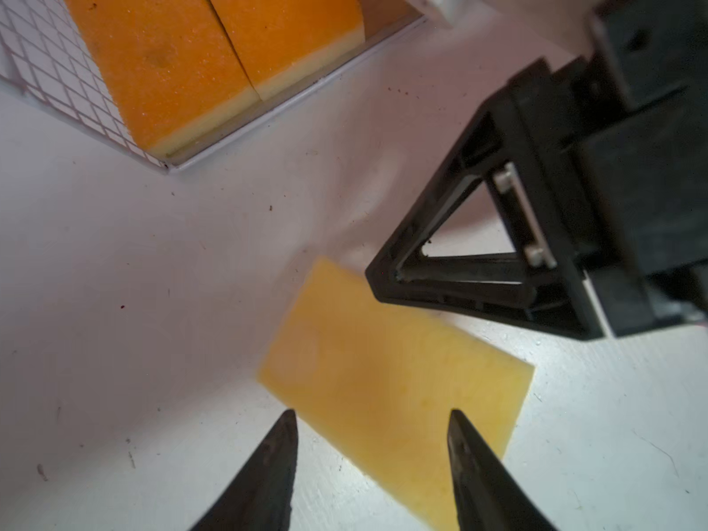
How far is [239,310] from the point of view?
0.628 feet

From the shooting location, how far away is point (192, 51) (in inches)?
6.40

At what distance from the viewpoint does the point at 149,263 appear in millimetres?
197

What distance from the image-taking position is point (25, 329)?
7.94 inches

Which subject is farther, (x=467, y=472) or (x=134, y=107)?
(x=134, y=107)

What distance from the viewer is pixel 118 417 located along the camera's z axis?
7.69 inches

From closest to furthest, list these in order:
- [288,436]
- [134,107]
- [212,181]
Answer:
1. [288,436]
2. [134,107]
3. [212,181]

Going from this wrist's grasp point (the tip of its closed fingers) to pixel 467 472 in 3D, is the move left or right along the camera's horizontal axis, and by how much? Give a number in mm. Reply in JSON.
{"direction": "right", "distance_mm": 24}

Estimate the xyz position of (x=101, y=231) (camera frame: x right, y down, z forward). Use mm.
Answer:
(-160, -21, 200)

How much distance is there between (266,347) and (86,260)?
0.415 ft

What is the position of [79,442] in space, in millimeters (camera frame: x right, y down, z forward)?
(-169, 102, 197)

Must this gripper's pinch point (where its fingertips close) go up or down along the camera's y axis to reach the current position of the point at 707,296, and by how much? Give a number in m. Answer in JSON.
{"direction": "up", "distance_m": 0.044}

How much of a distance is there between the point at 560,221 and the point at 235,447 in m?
0.206

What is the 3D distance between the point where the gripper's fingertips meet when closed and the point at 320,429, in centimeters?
10.4

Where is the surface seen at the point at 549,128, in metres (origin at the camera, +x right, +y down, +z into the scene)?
(0.047, -0.031, 0.068)

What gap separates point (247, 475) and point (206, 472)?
0.155 m

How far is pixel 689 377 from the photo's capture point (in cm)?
16.9

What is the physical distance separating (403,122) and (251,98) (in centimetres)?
9.1

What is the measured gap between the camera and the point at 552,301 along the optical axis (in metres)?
0.082

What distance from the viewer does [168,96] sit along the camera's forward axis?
0.163 meters

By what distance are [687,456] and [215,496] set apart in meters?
0.288

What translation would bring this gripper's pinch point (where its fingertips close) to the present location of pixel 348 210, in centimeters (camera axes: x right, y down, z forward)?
(-0.8, -8.2, 9.3)

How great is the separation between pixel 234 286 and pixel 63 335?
11.2 cm

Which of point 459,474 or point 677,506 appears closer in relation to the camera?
point 459,474

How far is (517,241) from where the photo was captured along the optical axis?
85 millimetres

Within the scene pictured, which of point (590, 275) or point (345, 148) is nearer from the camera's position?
point (590, 275)

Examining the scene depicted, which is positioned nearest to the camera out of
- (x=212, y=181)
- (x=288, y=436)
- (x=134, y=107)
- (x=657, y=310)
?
(x=657, y=310)
